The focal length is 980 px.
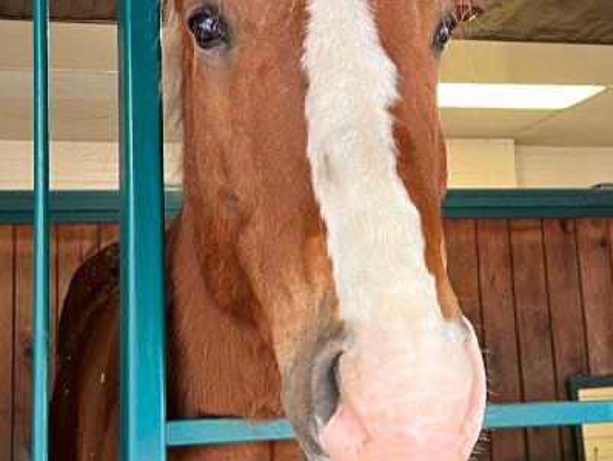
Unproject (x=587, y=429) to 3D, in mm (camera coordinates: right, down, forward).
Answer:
(962, 678, 3355)

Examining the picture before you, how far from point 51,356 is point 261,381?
1.94m

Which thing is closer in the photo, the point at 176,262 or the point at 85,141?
the point at 176,262

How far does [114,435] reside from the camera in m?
1.51

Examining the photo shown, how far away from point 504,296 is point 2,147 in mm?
5307

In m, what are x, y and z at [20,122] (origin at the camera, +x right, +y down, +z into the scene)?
(-2.03, -0.77, 7.08)

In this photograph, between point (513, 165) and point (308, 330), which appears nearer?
point (308, 330)

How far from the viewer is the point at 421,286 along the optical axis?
0.86 m

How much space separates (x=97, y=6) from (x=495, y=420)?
4.51 m

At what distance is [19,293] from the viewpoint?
10.1 feet

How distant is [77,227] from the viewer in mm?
3170

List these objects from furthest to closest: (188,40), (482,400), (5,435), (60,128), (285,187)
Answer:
(60,128)
(5,435)
(188,40)
(285,187)
(482,400)

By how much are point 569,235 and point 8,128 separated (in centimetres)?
499

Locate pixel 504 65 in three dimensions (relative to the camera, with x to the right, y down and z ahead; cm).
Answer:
(125, -104, 608)

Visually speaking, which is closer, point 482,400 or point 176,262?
point 482,400

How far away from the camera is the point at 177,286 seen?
148 cm

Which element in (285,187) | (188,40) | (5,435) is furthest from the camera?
(5,435)

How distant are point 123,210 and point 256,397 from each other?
0.32 m

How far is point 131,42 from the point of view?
3.87 ft

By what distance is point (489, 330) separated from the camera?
3372mm

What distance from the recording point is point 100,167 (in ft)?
25.8

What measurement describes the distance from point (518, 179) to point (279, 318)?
7.69 meters

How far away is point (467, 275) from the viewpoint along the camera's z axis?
3389mm
